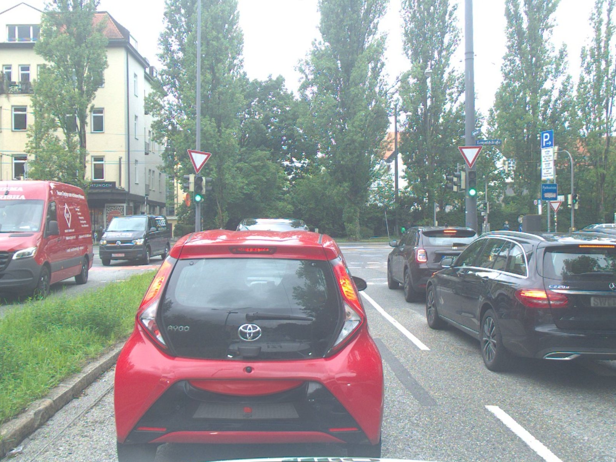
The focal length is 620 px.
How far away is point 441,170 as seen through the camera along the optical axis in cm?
5937

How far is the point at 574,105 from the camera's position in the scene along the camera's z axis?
55783 millimetres

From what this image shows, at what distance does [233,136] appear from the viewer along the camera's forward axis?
5192cm

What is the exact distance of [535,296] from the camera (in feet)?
19.7

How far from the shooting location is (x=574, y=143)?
2326 inches

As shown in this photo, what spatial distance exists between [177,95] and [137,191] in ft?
35.1

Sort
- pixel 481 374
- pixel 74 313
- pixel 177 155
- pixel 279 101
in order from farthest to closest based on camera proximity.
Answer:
pixel 279 101, pixel 177 155, pixel 74 313, pixel 481 374

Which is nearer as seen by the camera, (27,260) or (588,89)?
(27,260)

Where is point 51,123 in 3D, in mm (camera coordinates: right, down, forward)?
(-20679, -8271, 49634)

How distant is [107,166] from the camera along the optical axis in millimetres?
58651

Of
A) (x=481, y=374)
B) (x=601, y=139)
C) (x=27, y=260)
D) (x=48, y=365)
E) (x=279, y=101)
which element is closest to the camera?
(x=48, y=365)

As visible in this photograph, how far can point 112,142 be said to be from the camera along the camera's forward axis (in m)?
58.7

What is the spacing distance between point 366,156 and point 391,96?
6.19 m

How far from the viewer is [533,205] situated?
60.1 metres

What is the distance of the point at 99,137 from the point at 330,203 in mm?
22677

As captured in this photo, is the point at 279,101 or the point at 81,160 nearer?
the point at 81,160

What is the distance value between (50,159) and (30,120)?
25.8ft

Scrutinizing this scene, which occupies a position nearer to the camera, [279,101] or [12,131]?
[12,131]

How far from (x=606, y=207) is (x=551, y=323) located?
64.9m

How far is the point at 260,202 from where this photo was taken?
58.1 metres

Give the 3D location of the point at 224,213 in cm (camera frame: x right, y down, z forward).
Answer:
(-717, -141, 5320)

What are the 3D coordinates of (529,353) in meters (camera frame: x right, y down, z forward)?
(2.16, 1.14, 6.12)

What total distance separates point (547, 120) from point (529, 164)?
4205 mm
